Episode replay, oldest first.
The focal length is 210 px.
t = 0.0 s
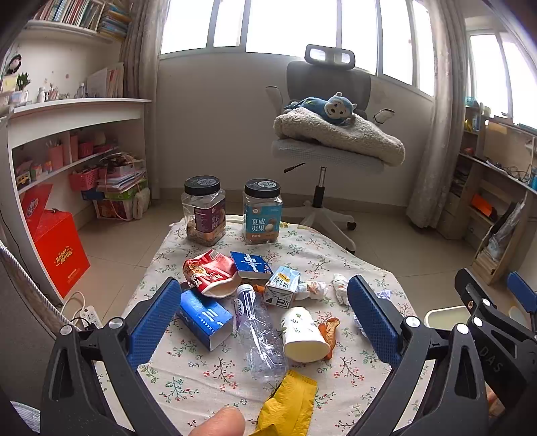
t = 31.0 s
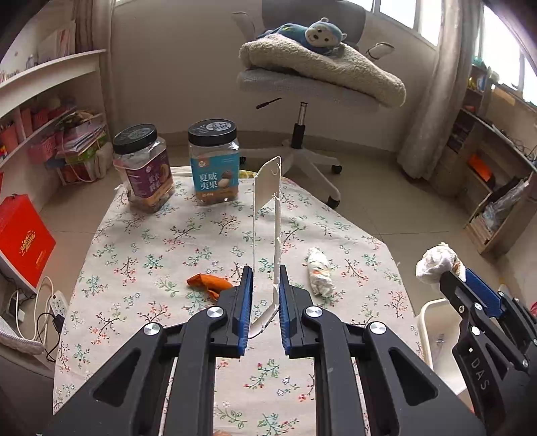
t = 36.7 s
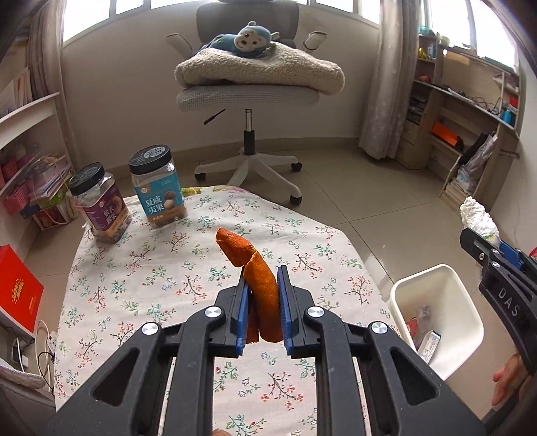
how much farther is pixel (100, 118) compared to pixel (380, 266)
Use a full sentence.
The depth offset of pixel (100, 118) relative to pixel (380, 266) is 16.7cm.

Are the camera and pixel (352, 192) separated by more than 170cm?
no

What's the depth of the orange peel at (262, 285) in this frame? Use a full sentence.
The z-distance from the camera to the orange peel at (262, 285) is 9.8cm.

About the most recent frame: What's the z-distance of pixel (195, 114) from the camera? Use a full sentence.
The camera is separated from pixel (195, 114) by 106.4cm.

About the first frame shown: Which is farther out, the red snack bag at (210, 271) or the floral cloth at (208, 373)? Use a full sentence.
Comparing the floral cloth at (208, 373) and the red snack bag at (210, 271), the more distant object is the red snack bag.

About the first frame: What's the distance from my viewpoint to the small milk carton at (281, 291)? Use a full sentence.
Measured from the camera, the small milk carton at (281, 291) is 33.3cm away.

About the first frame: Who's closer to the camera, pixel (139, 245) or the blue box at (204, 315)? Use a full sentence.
Between pixel (139, 245) and the blue box at (204, 315), the one that comes first in depth is the blue box at (204, 315).

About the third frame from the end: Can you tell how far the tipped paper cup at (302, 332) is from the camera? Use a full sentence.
The distance between the lens and the tipped paper cup at (302, 332) is 26.4cm.

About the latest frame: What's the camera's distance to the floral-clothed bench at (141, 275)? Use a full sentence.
The camera sees the floral-clothed bench at (141, 275) at a depth of 32.8cm.

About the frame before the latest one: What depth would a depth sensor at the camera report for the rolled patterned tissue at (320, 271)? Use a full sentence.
The camera is separated from the rolled patterned tissue at (320, 271) by 30.6cm.

